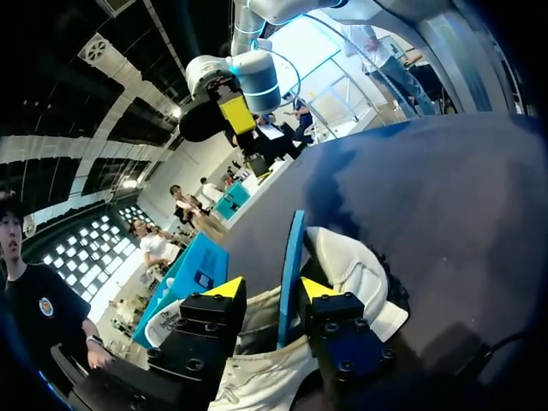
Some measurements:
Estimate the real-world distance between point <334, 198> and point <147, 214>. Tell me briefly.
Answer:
Roughly 8.9 meters.
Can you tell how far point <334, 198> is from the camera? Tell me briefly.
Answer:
Looks like 0.4 meters.
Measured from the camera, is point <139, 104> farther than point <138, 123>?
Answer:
nope
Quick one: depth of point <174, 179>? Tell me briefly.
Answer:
Estimated at 6.8 meters.
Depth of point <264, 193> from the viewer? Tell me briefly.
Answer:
I'd say 1.0 meters.
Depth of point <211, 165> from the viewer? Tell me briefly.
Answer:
About 6.8 meters.
